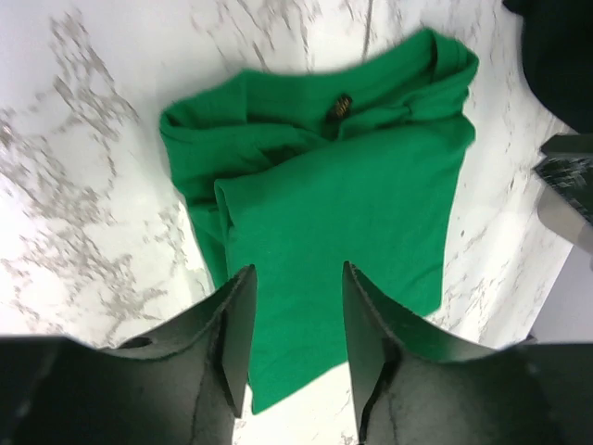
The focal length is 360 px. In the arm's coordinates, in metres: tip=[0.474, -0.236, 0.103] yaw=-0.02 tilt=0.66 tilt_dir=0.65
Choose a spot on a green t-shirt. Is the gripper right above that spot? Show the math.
Green t-shirt: at (295, 189)
Spot straight below the gripper: (254, 228)
Gap right in the picture ≈ 0.024 m
Gap up in the picture ≈ 0.015 m
Picture right, in the arm's axes = (cos(yaw), sin(yaw)) = (cos(-0.02), sin(-0.02)) = (1.000, -0.020)
Picture up, in the arm's axes = (-sin(yaw), cos(yaw)) = (0.020, 1.000)
Move = gap right × picture right + gap up × picture up = 0.024 × (1.000, -0.020) + 0.015 × (0.020, 1.000) = (0.024, 0.015) m
Target = tip + move = (0.474, -0.236) + (0.024, 0.015) = (0.498, -0.221) m
Length of the move = √(0.024² + 0.015²) = 0.028 m
Lined up (within 0.02 m)? 0.028 ≥ 0.02, so no
